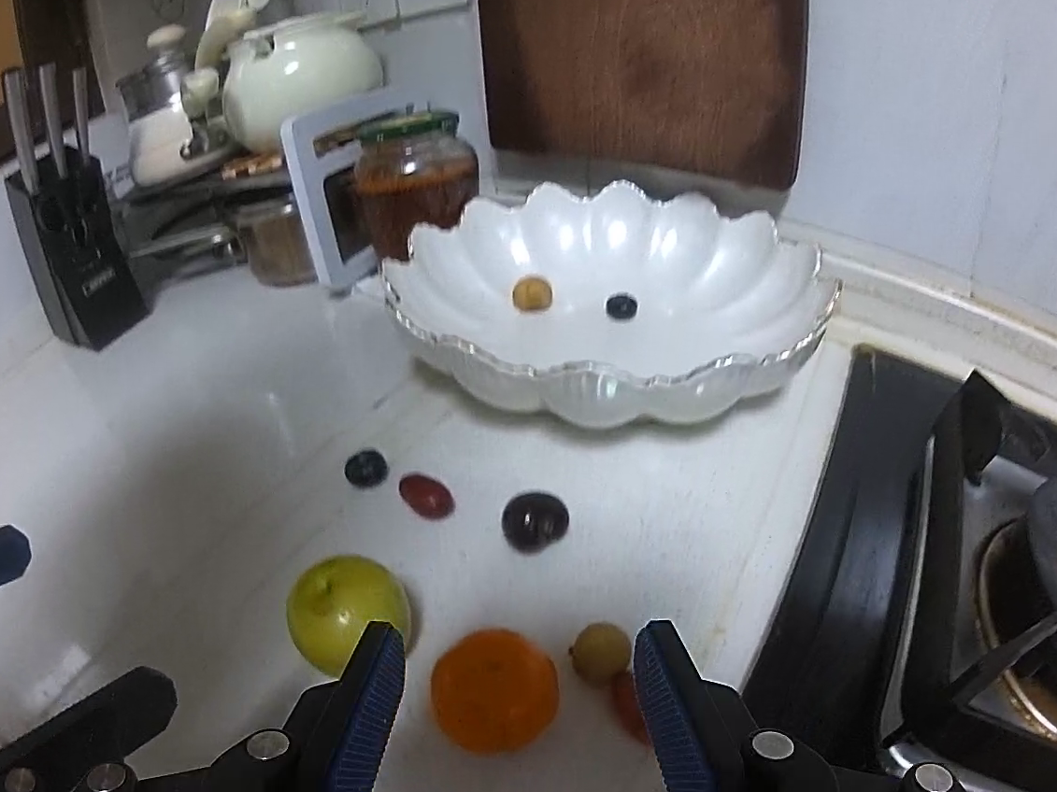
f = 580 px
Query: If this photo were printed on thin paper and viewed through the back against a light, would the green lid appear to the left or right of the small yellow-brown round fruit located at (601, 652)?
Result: Right.
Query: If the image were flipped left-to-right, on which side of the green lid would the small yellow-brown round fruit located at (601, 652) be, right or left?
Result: Left.
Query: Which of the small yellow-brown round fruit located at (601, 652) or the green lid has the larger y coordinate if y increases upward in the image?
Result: The green lid.
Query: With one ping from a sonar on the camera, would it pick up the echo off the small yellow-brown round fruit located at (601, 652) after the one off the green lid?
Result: No.
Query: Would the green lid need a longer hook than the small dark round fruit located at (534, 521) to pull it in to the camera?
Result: Yes.
